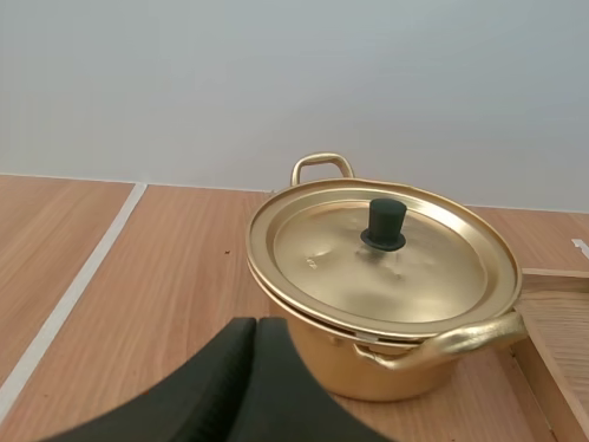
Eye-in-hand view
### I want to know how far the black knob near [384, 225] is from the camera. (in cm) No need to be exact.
About 27 centimeters.

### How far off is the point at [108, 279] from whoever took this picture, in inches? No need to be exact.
Roughly 14 inches from the viewpoint.

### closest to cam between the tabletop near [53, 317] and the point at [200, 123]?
The tabletop near [53, 317].

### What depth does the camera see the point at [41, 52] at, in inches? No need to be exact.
Roughly 17 inches from the viewpoint.

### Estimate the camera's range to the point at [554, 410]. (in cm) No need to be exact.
Its depth is about 26 centimeters.

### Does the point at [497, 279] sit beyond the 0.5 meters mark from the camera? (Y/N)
N.

